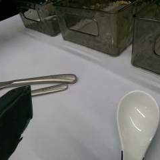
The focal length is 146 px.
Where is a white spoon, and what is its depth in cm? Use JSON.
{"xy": [138, 120], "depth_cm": 14.9}
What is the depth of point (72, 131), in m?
0.164
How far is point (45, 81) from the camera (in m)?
0.231
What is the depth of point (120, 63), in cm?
23.8
